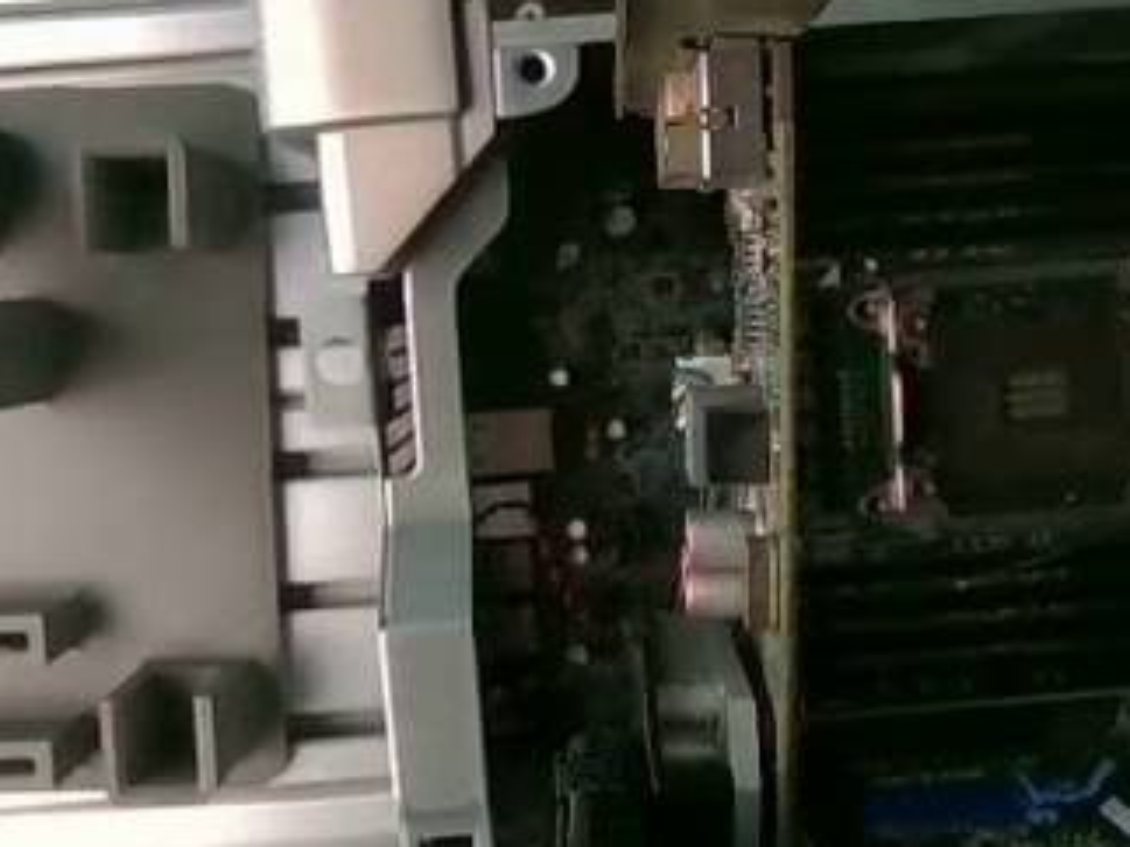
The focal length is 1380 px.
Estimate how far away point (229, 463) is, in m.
0.41
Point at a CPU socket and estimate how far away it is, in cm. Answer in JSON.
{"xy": [1033, 390], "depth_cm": 39.3}
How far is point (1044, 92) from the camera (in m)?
0.39
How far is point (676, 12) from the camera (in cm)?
14.0
